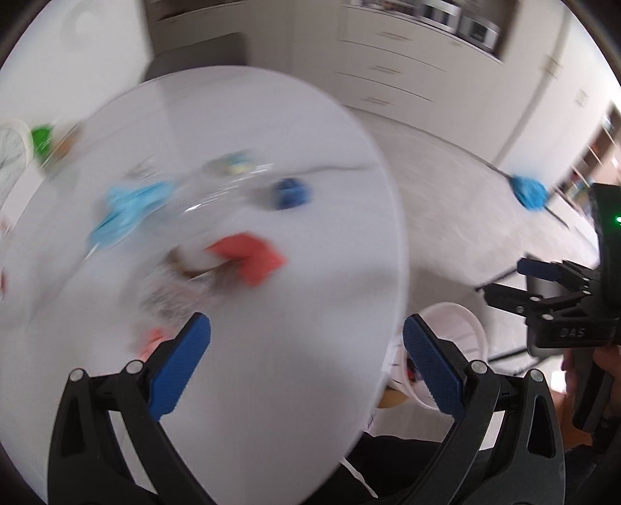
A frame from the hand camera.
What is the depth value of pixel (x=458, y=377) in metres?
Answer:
0.063 meters
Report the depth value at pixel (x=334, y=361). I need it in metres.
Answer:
0.221 meters
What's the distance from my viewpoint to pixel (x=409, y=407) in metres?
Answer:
0.797 meters
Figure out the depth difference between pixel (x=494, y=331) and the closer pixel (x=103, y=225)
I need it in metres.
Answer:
0.707 meters
